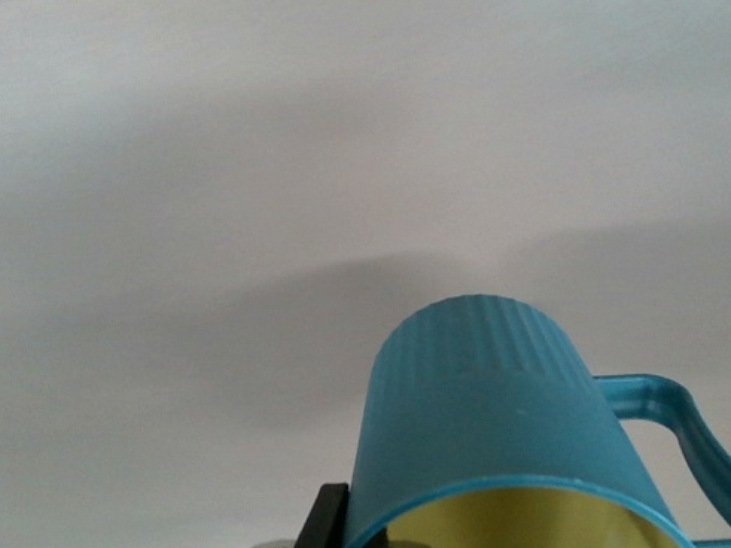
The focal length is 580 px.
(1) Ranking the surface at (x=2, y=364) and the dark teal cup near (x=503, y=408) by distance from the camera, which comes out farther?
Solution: surface at (x=2, y=364)
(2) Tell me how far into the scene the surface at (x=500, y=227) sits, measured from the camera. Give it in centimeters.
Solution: 27.6
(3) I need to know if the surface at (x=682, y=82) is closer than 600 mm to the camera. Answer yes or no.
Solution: yes
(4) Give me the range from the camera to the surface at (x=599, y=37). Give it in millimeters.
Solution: 242
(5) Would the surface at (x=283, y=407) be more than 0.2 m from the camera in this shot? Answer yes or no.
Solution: yes
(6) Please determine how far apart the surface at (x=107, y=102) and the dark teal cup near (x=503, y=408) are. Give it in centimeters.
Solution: 22.9
